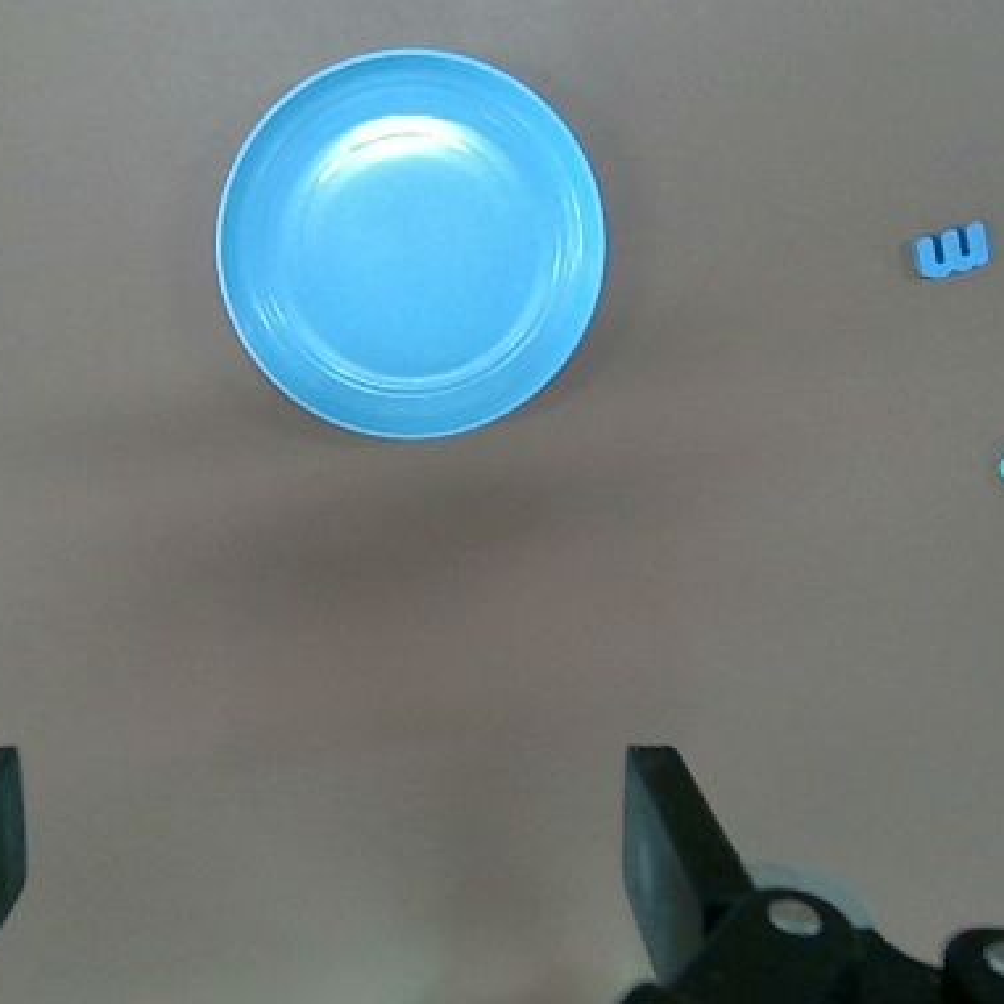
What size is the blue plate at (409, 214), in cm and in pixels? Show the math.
Actual size ~ 19.7 cm
Edges: (217, 243), (604, 243)
Size in the image = 604 - 217 = 387 px
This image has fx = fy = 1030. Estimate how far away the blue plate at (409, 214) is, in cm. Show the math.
Distance from the camera = focal length * actual size / size in the image = 1030 * 19.7 / 387 = 52.4 cm
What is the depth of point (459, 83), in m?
0.512
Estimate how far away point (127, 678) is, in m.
0.593
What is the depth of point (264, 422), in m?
0.563
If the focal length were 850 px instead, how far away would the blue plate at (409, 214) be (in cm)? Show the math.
Distance from the camera = focal length * actual size / size in the image = 850 * 19.7 / 387 = 43.3 cm
